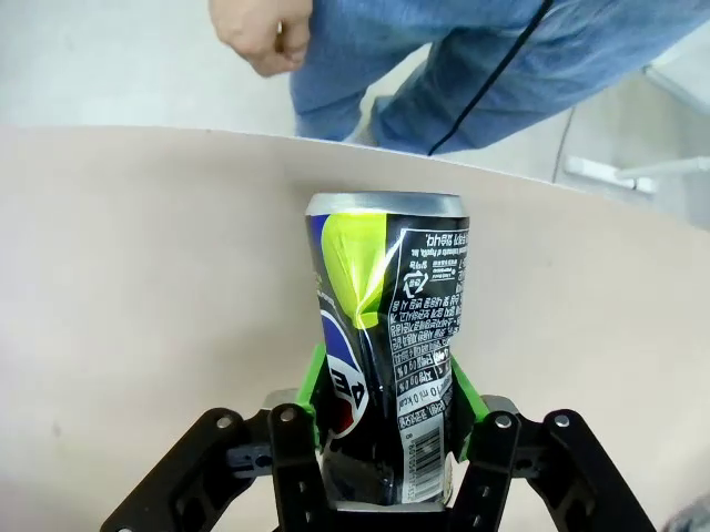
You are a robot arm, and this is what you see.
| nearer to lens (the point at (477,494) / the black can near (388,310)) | the point at (477,494) |
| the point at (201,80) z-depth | 36.5 inches |
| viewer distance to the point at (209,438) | 3.8 inches |
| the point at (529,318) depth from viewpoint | 8.4 inches |
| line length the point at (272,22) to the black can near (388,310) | 9.5 inches |
